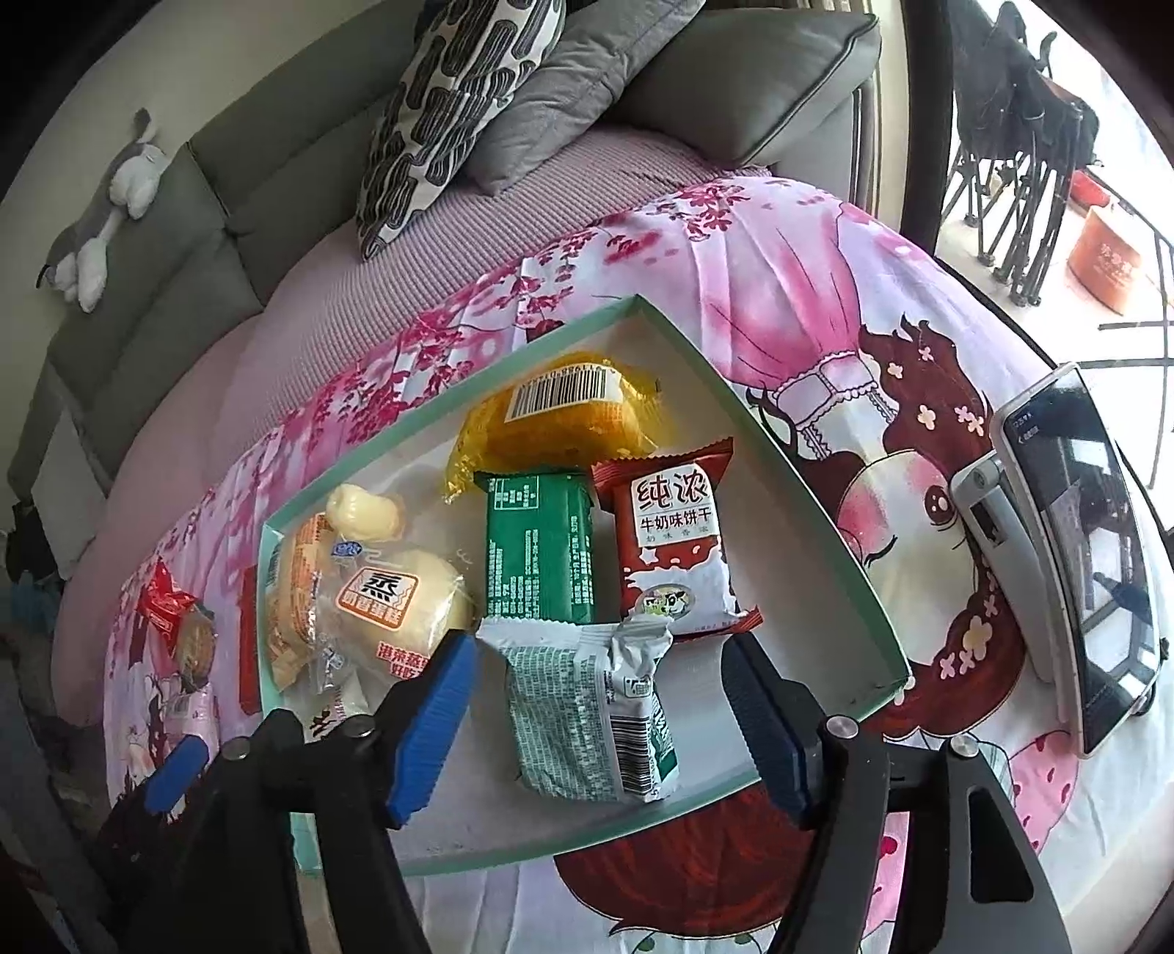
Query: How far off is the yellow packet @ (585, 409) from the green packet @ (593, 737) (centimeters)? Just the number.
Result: 12.3
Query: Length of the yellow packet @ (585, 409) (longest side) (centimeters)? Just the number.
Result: 9.6
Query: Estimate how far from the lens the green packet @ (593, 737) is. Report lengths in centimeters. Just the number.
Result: 13.6
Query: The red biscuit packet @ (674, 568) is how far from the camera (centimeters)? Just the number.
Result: 16.2
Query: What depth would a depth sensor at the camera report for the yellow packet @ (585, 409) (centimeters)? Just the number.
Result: 17.8
